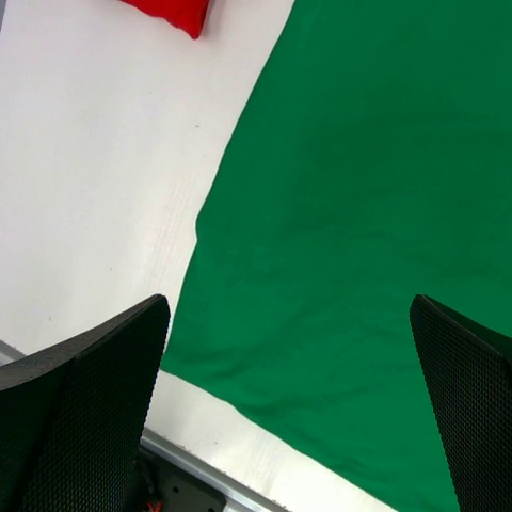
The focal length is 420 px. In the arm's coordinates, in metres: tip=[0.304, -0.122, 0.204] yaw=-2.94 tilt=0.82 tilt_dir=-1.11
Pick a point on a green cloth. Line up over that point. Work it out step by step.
Green cloth: pixel (440, 149)
Where the gripper would land: (352, 259)
Error right in the image ≈ 0.064 m
Error up in the image ≈ 0.084 m
Image right, in the arm's axes = (cos(yaw), sin(yaw)) = (cos(-2.94), sin(-2.94)) = (-0.980, -0.200)
Image up, in the arm's axes = (-sin(yaw), cos(yaw)) = (0.200, -0.980)
Move = error right · image right + error up · image up = 0.064 · (-0.980, -0.200) + 0.084 · (0.200, -0.980) = (-0.046, -0.095) m
New position = tip + move = (0.304, -0.122) + (-0.046, -0.095) = (0.258, -0.217) m
Distance to move = √((-0.046)² + (-0.095)²) = 0.106 m
Lined up already (within 0.02 m)? 0.106 ≥ 0.02, so no
